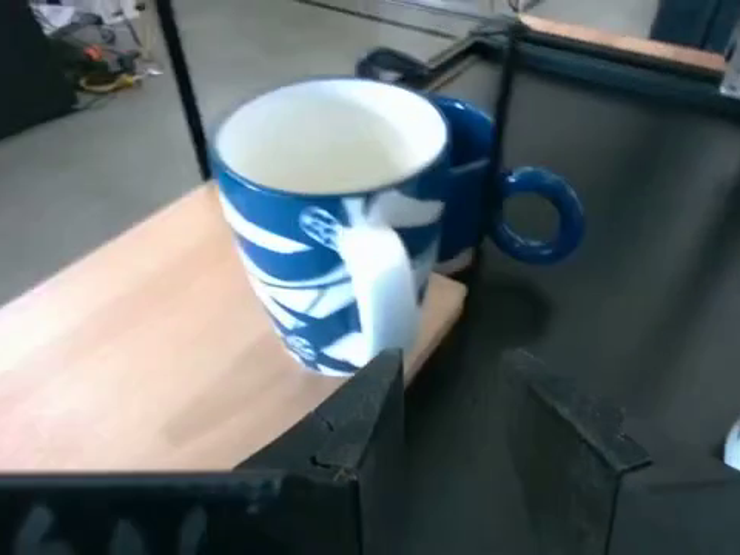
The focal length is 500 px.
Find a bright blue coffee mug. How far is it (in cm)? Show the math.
Location: (330, 148)
Edges: (243, 258), (447, 180)
Apparent size = √((447 − 243)² + (258 − 180)²) = 218 px
Actual size ≈ 7.7 cm
Depth = focal length × actual size ÷ apparent size = 500 × 7.7 ÷ 218 = 17.7 cm
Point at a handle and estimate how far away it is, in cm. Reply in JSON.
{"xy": [529, 179], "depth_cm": 28.8}
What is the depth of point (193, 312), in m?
0.25
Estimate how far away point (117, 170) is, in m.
2.00
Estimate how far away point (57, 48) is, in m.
2.71
